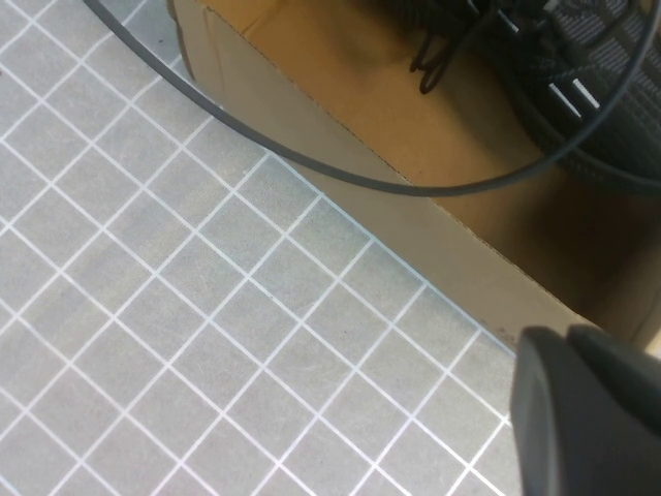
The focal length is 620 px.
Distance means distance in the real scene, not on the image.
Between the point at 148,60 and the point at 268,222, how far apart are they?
0.480ft

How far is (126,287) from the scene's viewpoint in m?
0.417

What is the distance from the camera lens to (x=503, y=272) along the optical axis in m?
0.317

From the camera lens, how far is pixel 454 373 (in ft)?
1.372

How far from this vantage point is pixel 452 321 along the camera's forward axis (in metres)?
0.426

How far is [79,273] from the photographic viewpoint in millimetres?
417

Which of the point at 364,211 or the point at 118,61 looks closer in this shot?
the point at 364,211

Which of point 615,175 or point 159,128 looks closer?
point 615,175

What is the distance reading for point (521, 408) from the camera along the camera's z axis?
11.3cm

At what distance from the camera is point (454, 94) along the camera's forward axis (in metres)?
0.460

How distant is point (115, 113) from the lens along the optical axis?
1.449 feet

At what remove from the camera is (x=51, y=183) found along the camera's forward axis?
42.9 centimetres

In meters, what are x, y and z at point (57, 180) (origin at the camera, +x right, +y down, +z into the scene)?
(-0.181, -0.051, 0.429)

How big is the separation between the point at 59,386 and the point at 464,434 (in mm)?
264

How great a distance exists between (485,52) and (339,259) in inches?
6.57

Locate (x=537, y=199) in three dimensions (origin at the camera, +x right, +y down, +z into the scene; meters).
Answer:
(0.154, -0.040, 0.447)

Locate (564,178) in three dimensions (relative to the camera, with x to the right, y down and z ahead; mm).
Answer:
(175, -56, 451)

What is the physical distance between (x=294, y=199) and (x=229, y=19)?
145 millimetres

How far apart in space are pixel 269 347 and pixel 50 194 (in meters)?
0.182

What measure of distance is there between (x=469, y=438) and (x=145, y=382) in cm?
21.5

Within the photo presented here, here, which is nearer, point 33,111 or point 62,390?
point 62,390
